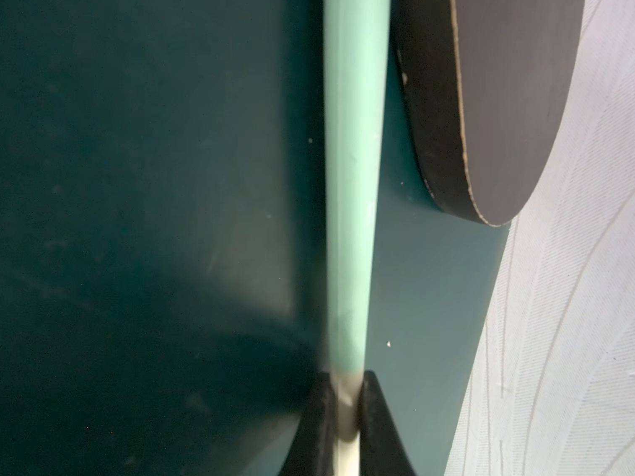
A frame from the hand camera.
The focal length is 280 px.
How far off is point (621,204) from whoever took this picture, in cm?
about 17.5 cm

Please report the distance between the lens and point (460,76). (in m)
about 0.071 m

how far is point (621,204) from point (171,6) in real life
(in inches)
about 10.5 in

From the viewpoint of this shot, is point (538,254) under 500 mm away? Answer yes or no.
yes

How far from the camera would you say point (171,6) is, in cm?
about 4.6 cm

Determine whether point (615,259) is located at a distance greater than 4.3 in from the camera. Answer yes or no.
yes

